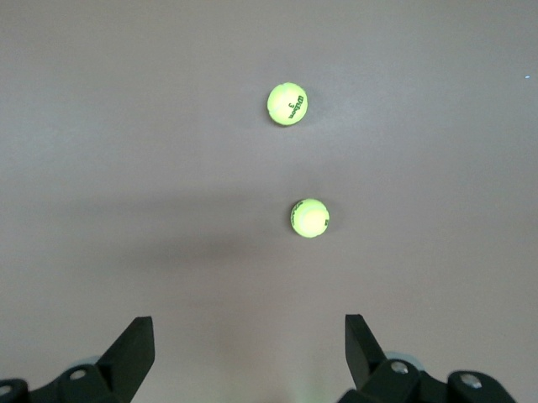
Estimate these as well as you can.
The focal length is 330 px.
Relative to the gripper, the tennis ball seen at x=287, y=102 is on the right.
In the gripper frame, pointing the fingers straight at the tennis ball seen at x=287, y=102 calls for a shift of 0.040 meters right and 0.178 meters up.
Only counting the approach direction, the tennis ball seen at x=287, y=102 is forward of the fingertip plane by 0.381 meters.
